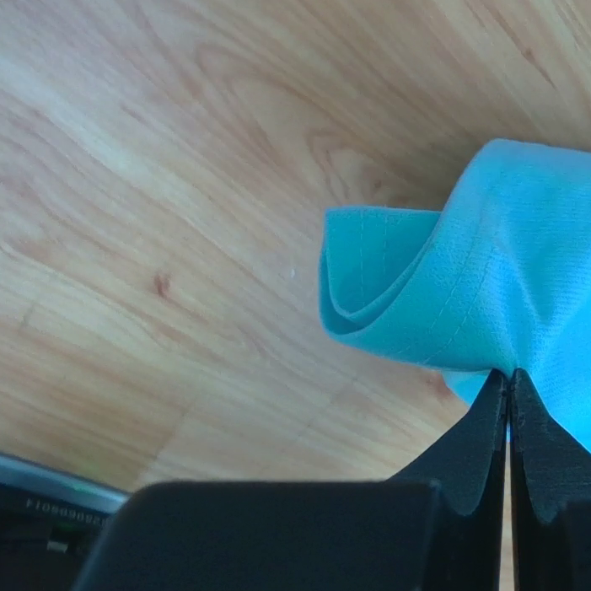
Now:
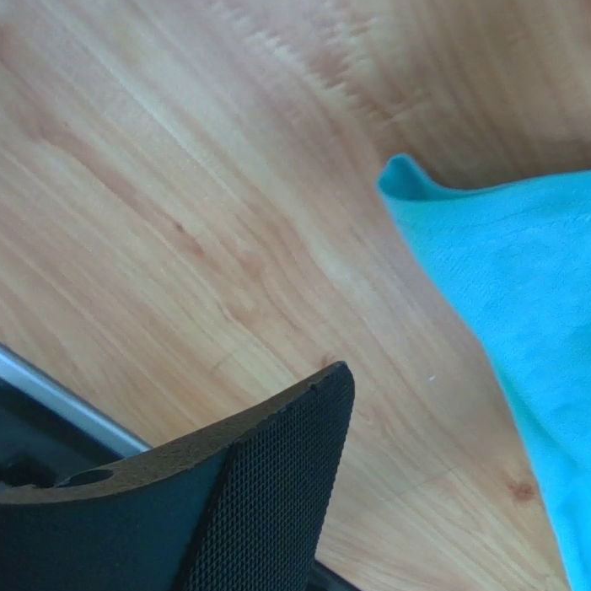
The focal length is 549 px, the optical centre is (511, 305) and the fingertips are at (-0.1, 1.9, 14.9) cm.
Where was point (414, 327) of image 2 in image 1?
[247, 215]
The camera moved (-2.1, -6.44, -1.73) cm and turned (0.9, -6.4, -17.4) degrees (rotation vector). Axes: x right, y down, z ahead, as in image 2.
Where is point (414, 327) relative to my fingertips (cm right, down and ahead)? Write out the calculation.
Match in image 1: (247, 215)
Lens distortion: small
Without the rotation = (247, 215) rotated by (-0.9, 6.4, 17.4) degrees = (354, 165)
Disparity in y = 165 - 327 = -162 px
Pixels from centre = 165 - 305 = -140 px
Depth = (focal length * move down - pixels from centre * move ahead) / disparity = (549 * (-6.44) - (-140) * (-1.73)) / (-162) = (-3535.56 - 242.2) / (-162) = -3777.76 / (-162) = 23.3 cm
Right of the camera = (x - centre x) * depth / focal length = (414 - 511) * 23.3 / 549 = -4.1 cm
Down from the camera = (y - centre y) * depth / focal length = (327 - 305) * 23.3 / 549 = 0.9 cm
Offset = (right, down, depth) - fingertips = (-4.1, 0.9, 23.3) - (-0.1, 1.9, 14.9) = (-4.0, -1.0, 8.4) cm
Is that point where the fingertips would close? no
